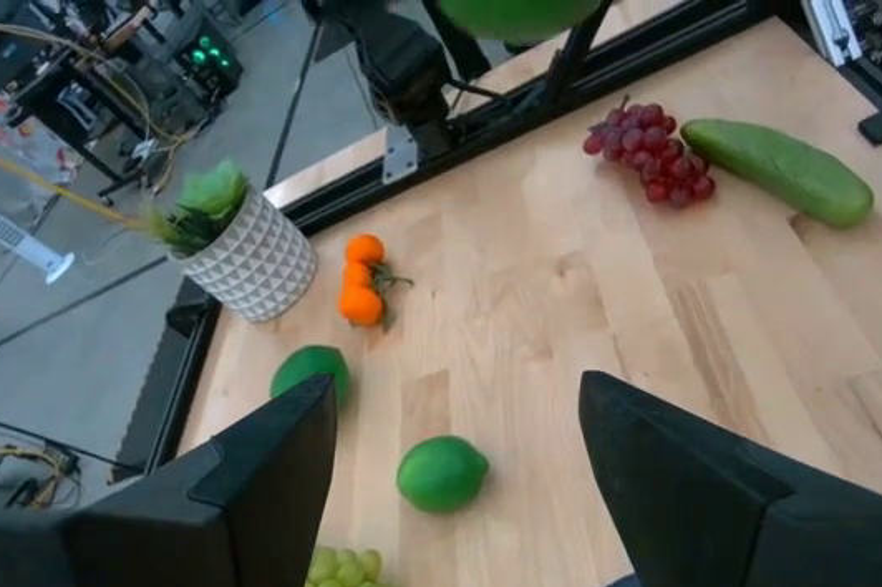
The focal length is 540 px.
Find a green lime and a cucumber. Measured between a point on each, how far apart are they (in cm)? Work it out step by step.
Green lime: pixel (441, 471), depth ≈ 37.4 cm
Cucumber: pixel (796, 171), depth ≈ 37.4 cm
Difference across the image ≈ 32.7 cm
Depth difference = 37.4 − 37.4 = 0.0 cm
Total distance = √(difference across the image² + depth difference²) = √(32.7² + 0.0²) = 32.7 cm
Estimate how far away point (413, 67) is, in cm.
56.3
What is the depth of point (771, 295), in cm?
36.5
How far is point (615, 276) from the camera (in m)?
0.442
